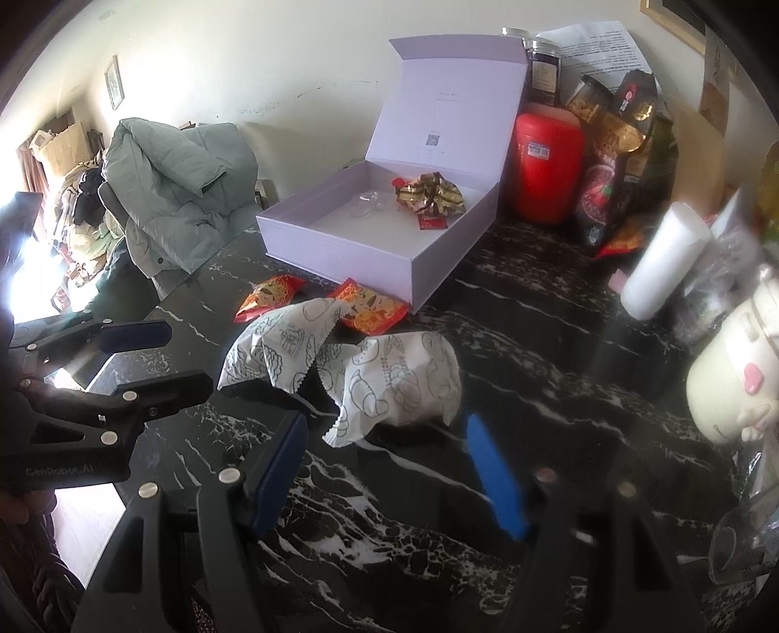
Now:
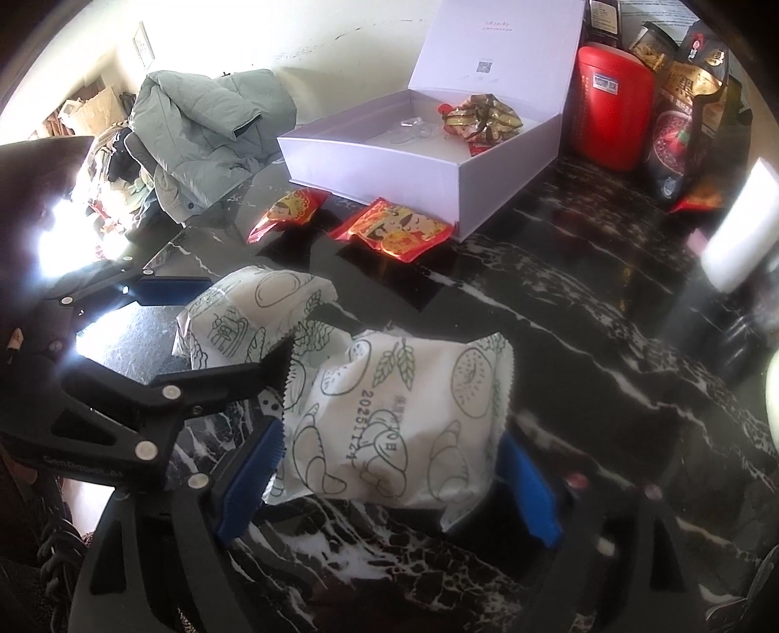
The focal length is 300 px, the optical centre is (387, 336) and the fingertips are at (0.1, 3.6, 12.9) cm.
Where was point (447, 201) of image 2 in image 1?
[403, 286]
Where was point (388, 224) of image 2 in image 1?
[358, 305]
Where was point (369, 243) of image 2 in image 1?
[345, 322]
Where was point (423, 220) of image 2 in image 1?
[385, 300]
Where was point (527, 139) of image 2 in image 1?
[467, 218]
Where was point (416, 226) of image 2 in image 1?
[379, 306]
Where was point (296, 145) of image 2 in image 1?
[271, 225]
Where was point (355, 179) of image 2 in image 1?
[326, 262]
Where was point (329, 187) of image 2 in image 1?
[302, 264]
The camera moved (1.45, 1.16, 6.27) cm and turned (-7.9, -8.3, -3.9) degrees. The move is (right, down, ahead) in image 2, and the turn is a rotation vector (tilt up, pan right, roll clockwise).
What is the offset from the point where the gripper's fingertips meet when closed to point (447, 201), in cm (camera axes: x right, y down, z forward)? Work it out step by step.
In image 1: (403, 286)
Lens distortion: too large to triangulate
Estimated depth ~ 17.5 cm
Right of the camera ~ 3.9 cm
Down from the camera ~ -8.7 cm
Offset = (right, down, depth) - fingertips = (3.9, -8.7, 17.5) - (0.1, 3.6, 12.9) = (3.8, -12.3, 4.6) cm
Between the fingers? no
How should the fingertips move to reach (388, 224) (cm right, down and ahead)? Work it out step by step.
In image 1: (358, 305)
Lens distortion: too large to triangulate
Estimated depth ~ 18.6 cm
Right of the camera ~ 0.1 cm
Down from the camera ~ -7.4 cm
Offset = (right, down, depth) - fingertips = (0.1, -7.4, 18.6) - (0.1, 3.6, 12.9) = (0.0, -11.0, 5.7) cm
Between the fingers? no
